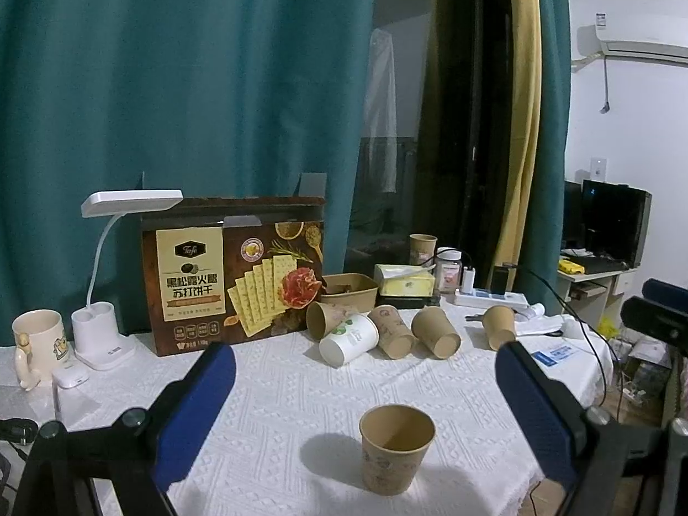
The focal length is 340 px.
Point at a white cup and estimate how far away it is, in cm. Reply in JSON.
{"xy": [356, 335], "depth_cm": 54.6}
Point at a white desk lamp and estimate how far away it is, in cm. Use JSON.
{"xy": [99, 345], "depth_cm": 41.7}
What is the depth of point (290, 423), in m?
0.39
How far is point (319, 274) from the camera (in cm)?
65.6
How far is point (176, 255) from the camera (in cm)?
47.4
